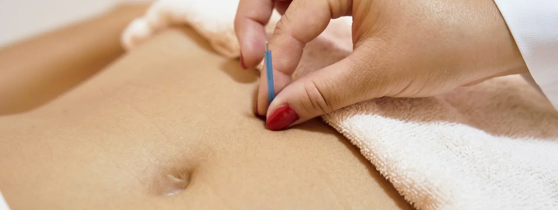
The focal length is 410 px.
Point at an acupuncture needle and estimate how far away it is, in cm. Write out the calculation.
Position in the image: (269, 73)
Opposite edges: (266, 41), (271, 103)
Size in pixels = sqrt((271 - 266)^2 + (103 - 41)^2) = 62 px
Real size ≈ 2.7 cm
Distance from the camera = focal length * real size / size in pixels = 410 * 2.7 / 62 = 17.9 cm
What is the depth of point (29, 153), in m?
0.17
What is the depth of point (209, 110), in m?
0.19
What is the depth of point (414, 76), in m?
0.17
